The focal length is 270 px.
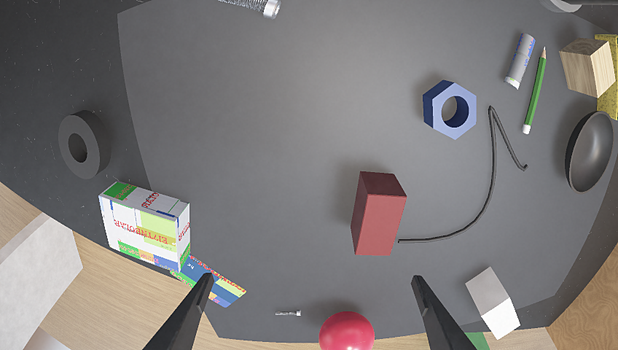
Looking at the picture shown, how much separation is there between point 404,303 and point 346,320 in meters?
0.084

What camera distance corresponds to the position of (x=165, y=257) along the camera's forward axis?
0.747 feet

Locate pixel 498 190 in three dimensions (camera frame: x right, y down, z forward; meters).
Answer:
(0.193, 0.016, 0.225)

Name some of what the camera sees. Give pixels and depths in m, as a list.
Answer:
- bolt (259, 6): 0.158 m
- card (221, 285): 0.288 m
- nut (461, 113): 0.186 m
- ball (346, 332): 0.252 m
- block (377, 213): 0.191 m
- box (146, 224): 0.212 m

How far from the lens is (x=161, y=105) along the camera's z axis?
7.89 inches

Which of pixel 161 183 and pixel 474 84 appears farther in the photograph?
pixel 161 183

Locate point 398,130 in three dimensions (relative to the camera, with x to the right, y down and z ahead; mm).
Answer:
(72, -35, 205)

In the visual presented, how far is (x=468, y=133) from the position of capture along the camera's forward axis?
20.2 cm

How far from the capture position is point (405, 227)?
24.5 centimetres

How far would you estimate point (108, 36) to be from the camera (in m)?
0.172

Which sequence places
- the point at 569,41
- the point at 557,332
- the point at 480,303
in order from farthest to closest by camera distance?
the point at 557,332 → the point at 480,303 → the point at 569,41

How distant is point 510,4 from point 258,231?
31.5 cm

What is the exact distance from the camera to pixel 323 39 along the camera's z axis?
177 mm

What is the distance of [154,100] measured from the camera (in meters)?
0.199

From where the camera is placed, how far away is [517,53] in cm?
16.0

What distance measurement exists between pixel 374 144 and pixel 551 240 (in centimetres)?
30.6

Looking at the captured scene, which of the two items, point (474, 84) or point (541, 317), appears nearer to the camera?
point (474, 84)

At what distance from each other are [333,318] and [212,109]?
0.829 ft
